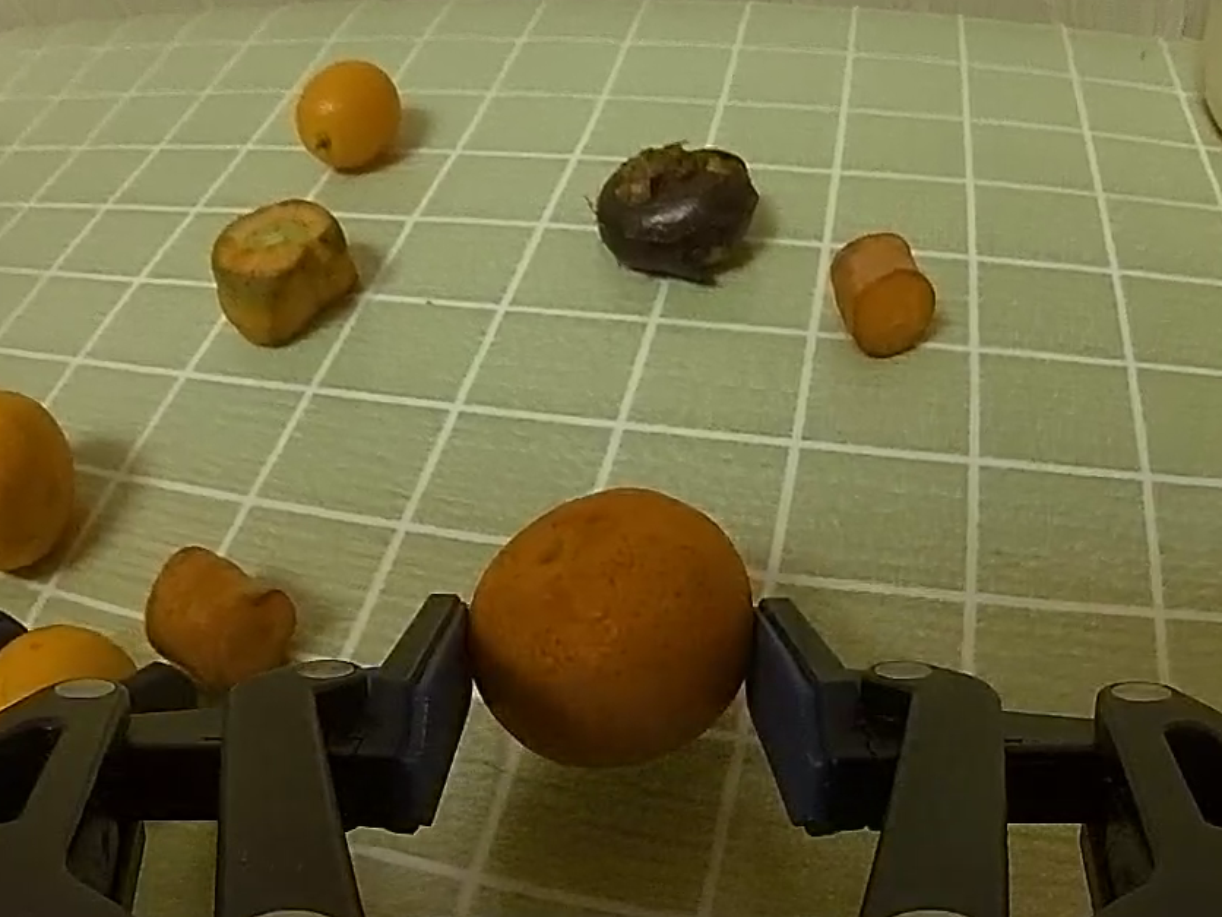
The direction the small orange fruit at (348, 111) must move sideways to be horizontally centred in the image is right.
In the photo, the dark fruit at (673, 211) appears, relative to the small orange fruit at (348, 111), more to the right.
